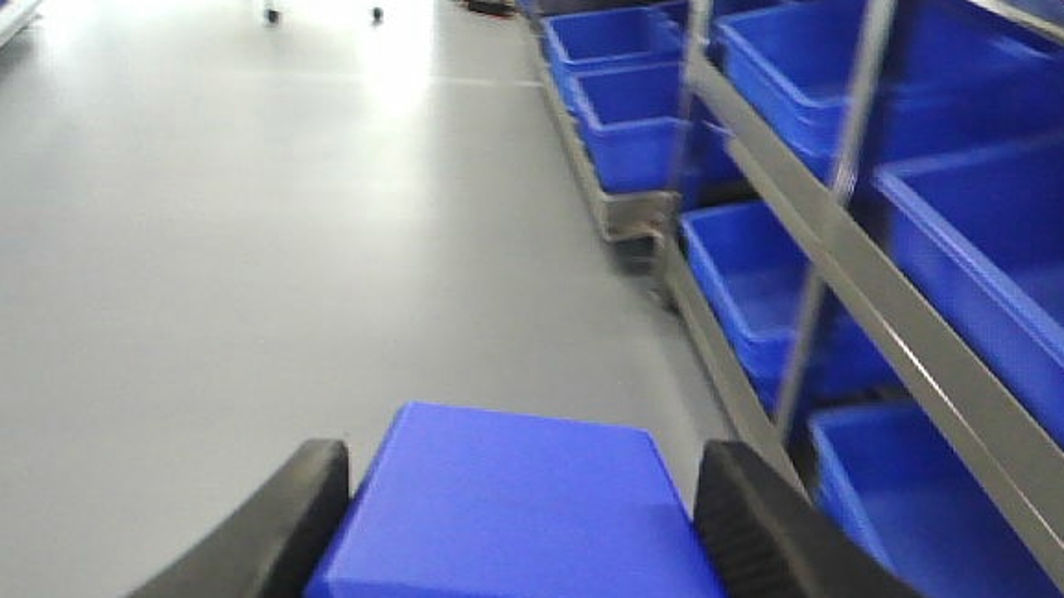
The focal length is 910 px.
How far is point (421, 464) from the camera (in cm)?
12.1
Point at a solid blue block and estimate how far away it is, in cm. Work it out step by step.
Position in the image: (515, 595)
Edges: (312, 578), (714, 578)
Apparent span = 714 - 312 = 402 px
True span ≈ 4.4 cm
Distance = focal length × true span / apparent span = 910 × 4.4 / 402 = 10.0 cm
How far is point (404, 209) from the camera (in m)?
2.363
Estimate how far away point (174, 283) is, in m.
2.001
